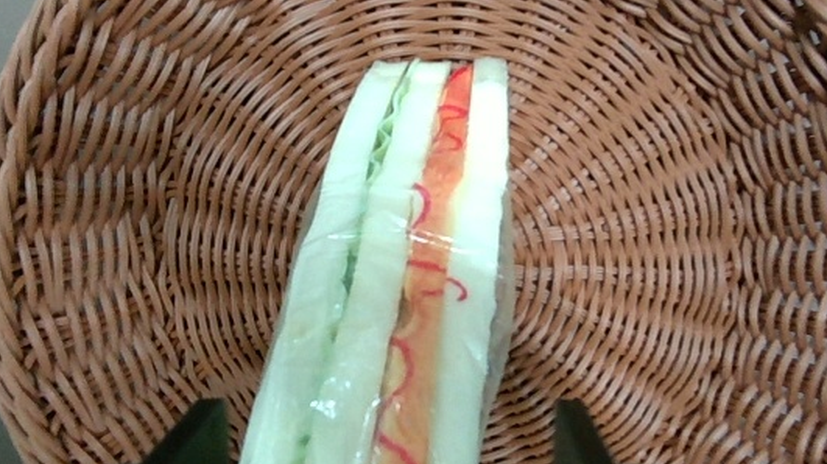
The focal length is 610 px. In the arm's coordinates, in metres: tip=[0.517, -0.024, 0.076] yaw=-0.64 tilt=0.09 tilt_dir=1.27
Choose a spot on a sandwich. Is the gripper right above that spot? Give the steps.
Sandwich: pixel (388, 352)
Spot straight below the gripper: (395, 413)
Offset right in the image ≈ 0.002 m
Offset up in the image ≈ 0.026 m
Image right, in the arm's axes = (cos(yaw), sin(yaw)) = (cos(-0.64), sin(-0.64)) = (0.802, -0.597)
Image up, in the arm's axes = (-sin(yaw), cos(yaw)) = (0.597, 0.802)
Move = offset right × image right + offset up × image up = 0.002 × (0.802, -0.597) + 0.026 × (0.597, 0.802) = (0.017, 0.020) m
New position = tip + move = (0.517, -0.024) + (0.017, 0.020) = (0.534, -0.004) m
Length of the move = √(0.017² + 0.020²) = 0.026 m
Lined up (within 0.02 m)? 0.026 ≥ 0.02, so no
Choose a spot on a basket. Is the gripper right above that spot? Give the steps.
Basket: pixel (748, 228)
Spot straight below the gripper: (395, 413)
Offset right in the image ≈ 0.121 m
Offset up in the image ≈ 0.044 m
Image right, in the arm's axes = (cos(yaw), sin(yaw)) = (cos(-0.64), sin(-0.64)) = (0.802, -0.597)
Image up, in the arm's axes = (-sin(yaw), cos(yaw)) = (0.597, 0.802)
Move = offset right × image right + offset up × image up = 0.121 × (0.802, -0.597) + 0.044 × (0.597, 0.802) = (0.123, -0.037) m
New position = tip + move = (0.517, -0.024) + (0.123, -0.037) = (0.640, -0.061) m
Length of the move = √(0.123² + (-0.037)²) = 0.128 m
Lined up (within 0.02 m)? 0.128 ≥ 0.02, so no
